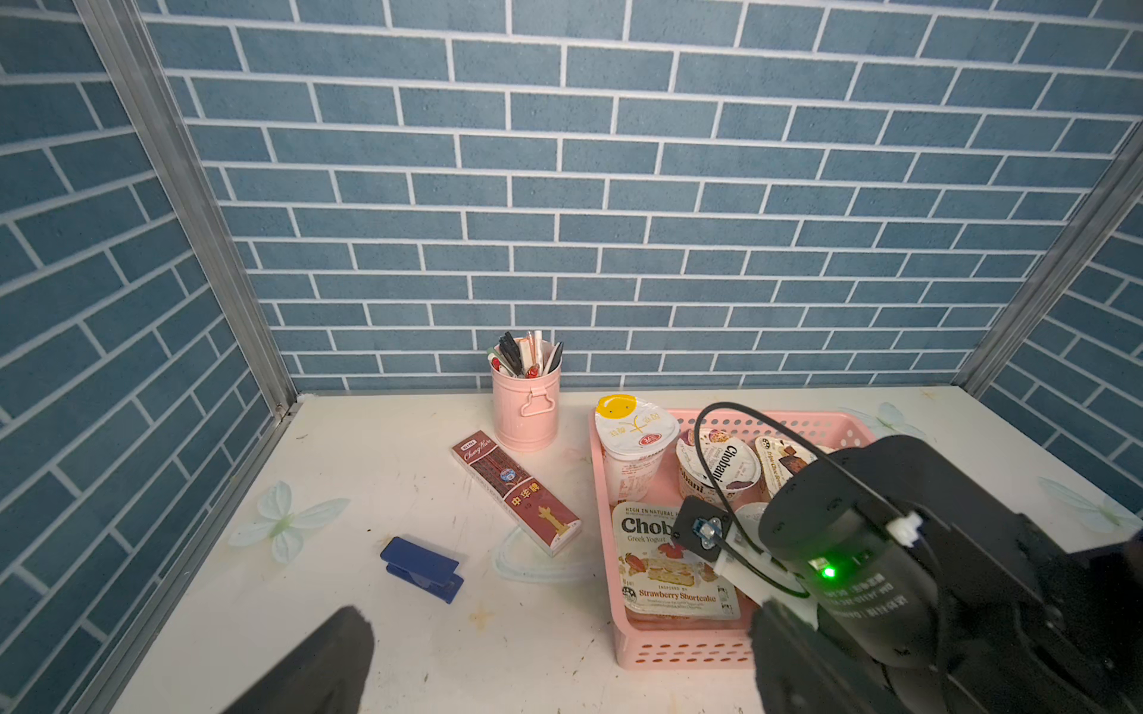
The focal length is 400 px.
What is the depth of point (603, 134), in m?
0.484
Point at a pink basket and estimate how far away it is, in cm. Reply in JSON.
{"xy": [652, 645], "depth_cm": 31.3}
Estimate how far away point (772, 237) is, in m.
0.563
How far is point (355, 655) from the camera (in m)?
0.084
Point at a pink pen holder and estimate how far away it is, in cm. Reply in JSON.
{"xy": [525, 400], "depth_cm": 50.2}
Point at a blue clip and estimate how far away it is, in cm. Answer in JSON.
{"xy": [418, 566], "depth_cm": 38.8}
